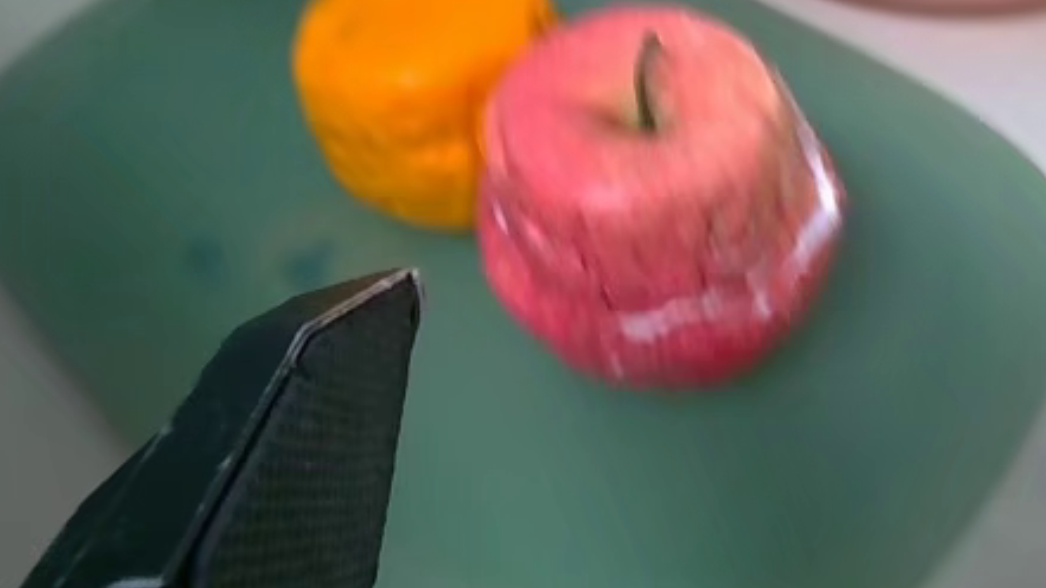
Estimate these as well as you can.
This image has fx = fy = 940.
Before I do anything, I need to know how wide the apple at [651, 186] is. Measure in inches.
3.0 inches

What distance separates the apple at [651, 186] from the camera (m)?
0.171 meters

